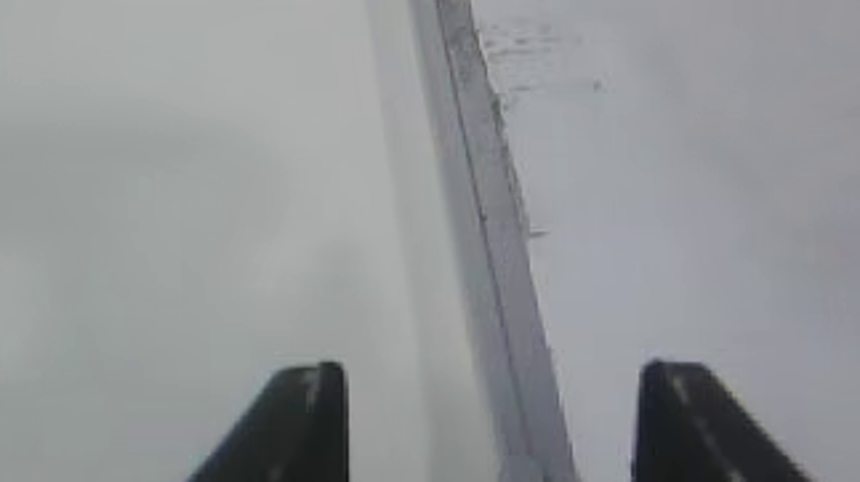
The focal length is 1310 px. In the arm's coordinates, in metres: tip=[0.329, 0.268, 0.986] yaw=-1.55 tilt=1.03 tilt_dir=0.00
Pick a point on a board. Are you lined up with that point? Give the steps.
Board: pixel (467, 78)
Spot straight below the gripper: below the picture
Error right in the picture ≈ 0.002 m
Error up in the picture ≈ 0.207 m
Picture right, in the arm's axes = (cos(yaw), sin(yaw)) = (cos(-1.55), sin(-1.55)) = (0.021, -1.000)
Picture up, in the arm's axes = (-sin(yaw), cos(yaw)) = (1.000, 0.021)
Move = error right · picture right + error up · picture up = 0.002 · (0.021, -1.000) + 0.207 · (1.000, 0.021) = (0.207, 0.002) m
New position = tip + move = (0.329, 0.268) + (0.207, 0.002) = (0.536, 0.270) m
Length of the move = √(0.207² + 0.002²) = 0.207 m
Lined up (within 0.02 m)? 0.207 ≥ 0.02, so no
